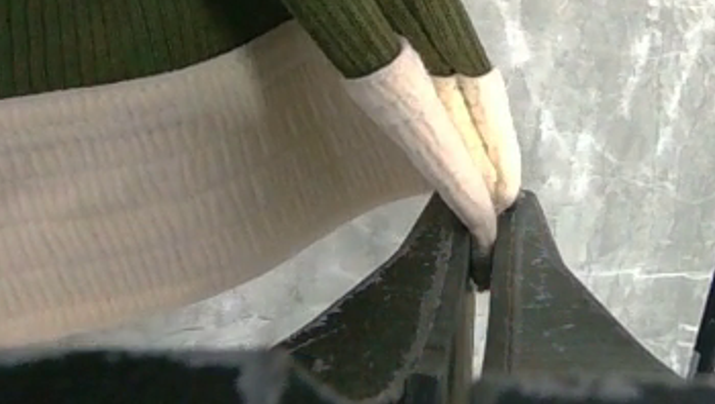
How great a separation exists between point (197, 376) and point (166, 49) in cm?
10.2

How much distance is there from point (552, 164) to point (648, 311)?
65 mm

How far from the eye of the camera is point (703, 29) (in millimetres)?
219

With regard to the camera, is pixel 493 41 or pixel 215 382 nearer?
pixel 215 382

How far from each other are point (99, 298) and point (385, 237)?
6.5 centimetres

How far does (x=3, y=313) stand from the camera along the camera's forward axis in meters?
0.14

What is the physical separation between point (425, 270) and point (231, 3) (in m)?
0.06

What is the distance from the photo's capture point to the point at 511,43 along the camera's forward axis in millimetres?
192

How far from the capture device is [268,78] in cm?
14.1

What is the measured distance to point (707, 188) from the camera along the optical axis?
241 mm

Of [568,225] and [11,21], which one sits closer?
[11,21]

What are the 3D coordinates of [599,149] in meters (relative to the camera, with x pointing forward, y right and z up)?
(0.215, 0.061, 0.013)

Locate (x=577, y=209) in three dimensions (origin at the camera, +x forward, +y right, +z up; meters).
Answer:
(0.219, 0.055, -0.002)

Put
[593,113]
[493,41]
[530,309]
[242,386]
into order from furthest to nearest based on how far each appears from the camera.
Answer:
[593,113] → [493,41] → [530,309] → [242,386]

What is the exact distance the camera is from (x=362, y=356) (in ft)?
0.27

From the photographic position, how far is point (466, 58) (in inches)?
4.50

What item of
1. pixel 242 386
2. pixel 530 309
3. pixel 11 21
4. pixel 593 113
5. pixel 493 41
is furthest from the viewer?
pixel 593 113

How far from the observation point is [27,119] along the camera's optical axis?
0.13m

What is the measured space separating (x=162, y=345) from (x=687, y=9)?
14.6 centimetres

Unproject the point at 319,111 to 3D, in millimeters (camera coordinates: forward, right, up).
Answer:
(147, -6, 15)

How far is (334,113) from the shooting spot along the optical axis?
149 millimetres

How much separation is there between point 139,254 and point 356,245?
55mm

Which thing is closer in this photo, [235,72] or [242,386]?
[242,386]
